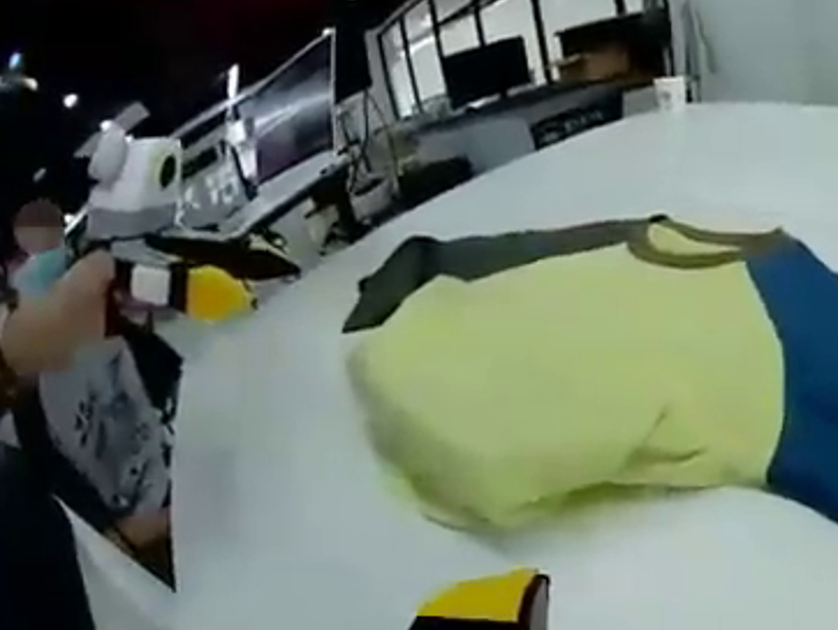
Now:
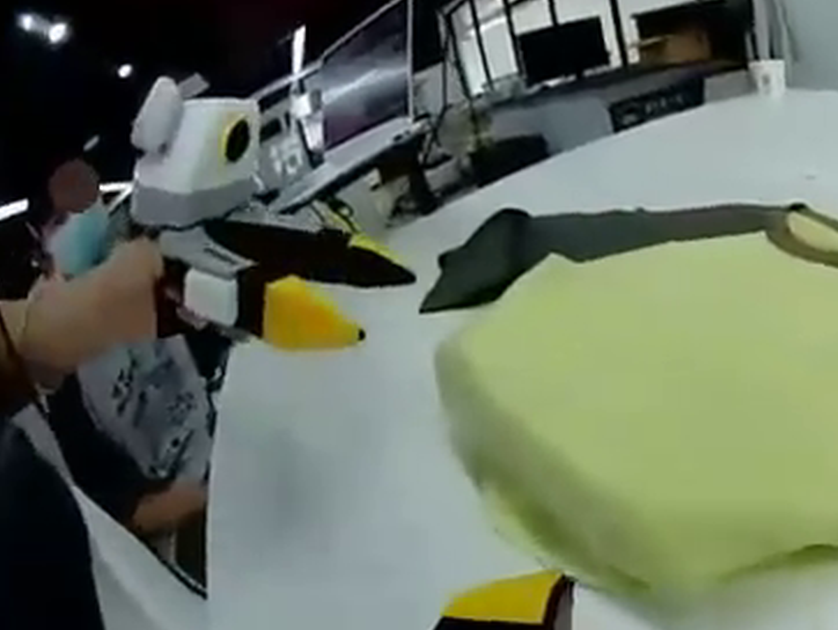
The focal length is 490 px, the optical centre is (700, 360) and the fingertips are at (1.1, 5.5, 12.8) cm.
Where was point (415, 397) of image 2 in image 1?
[335, 402]
